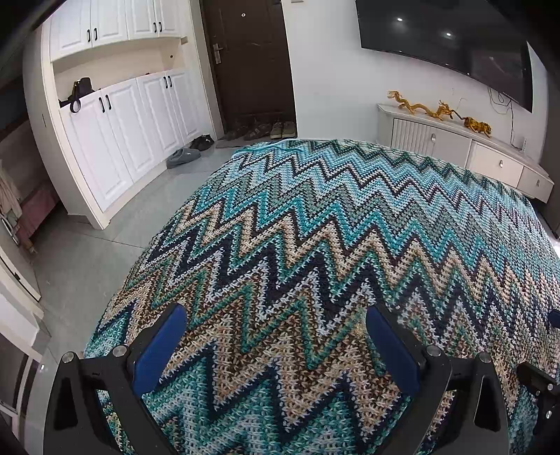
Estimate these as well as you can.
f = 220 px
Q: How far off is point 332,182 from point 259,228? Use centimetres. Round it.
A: 11 centimetres.
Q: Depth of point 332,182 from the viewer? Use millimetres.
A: 248 millimetres.
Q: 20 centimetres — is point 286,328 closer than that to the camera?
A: Yes.
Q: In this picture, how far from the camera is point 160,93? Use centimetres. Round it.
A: 134 centimetres.
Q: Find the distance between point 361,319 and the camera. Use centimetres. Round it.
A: 13 centimetres.
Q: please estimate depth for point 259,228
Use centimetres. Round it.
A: 20 centimetres.
